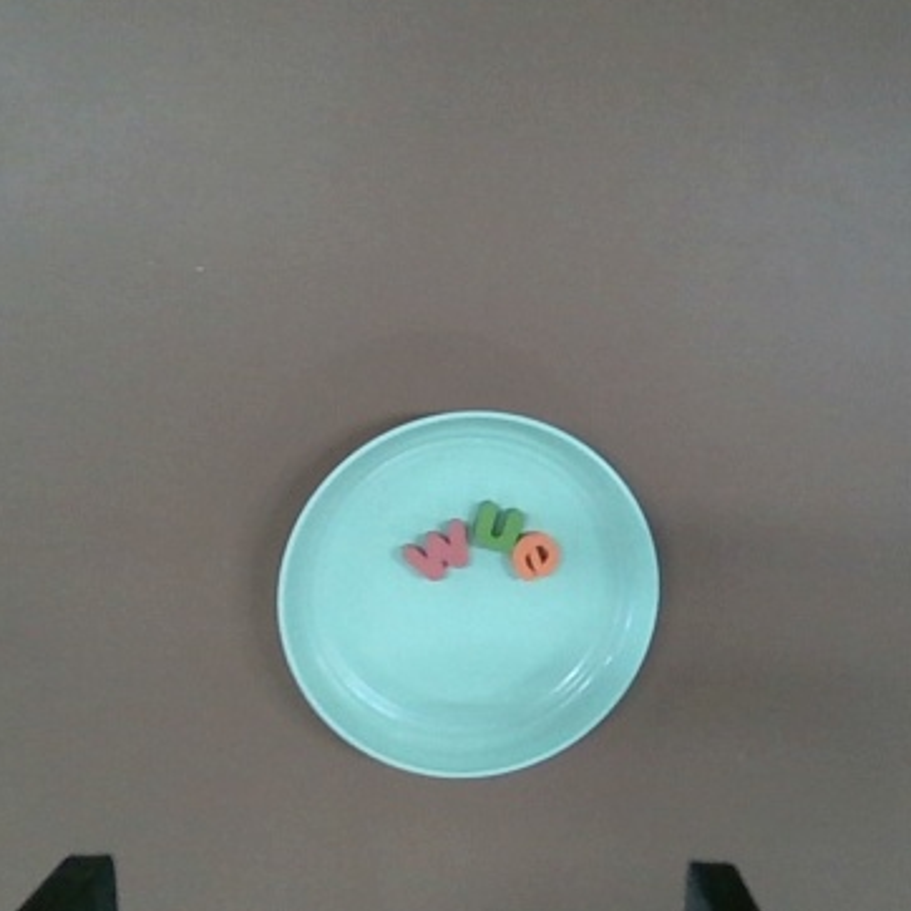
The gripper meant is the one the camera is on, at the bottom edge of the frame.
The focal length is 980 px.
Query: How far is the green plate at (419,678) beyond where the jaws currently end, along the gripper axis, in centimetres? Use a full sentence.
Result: The remaining forward travel before the fingers are even with the green plate at (419,678) is 36.4 cm.
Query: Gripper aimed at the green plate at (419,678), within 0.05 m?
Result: No
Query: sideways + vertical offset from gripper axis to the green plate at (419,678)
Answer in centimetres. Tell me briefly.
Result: You'd move 1.6 cm to the left and 6.4 cm down.
